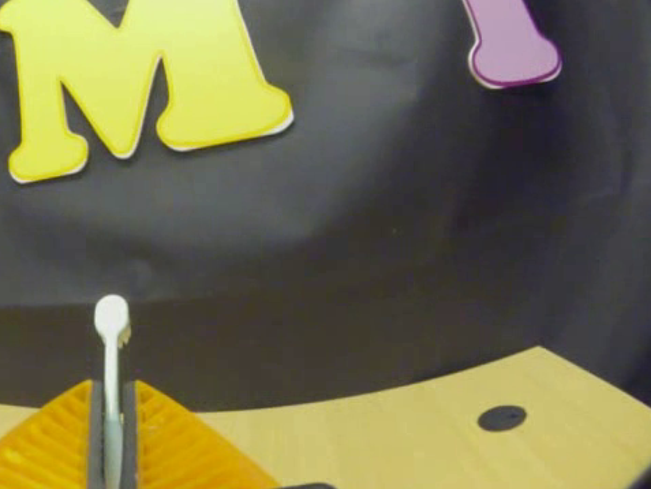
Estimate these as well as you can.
From where this photo was taken, how far away is the spot at (89, 245)?

Approximately 433 mm

The spot at (36, 246) is how far from the camera?

Approximately 423 mm

I'm checking: the spot at (485, 232) further than 1100 mm from the camera? Answer yes or no.

No

How far away does the spot at (242, 73) sit from the point where this was shot?

Approximately 432 mm

Distance from the spot at (36, 246) to the spot at (273, 430)?

Approximately 369 mm

Give me the depth of the spot at (415, 235).

Approximately 477 mm

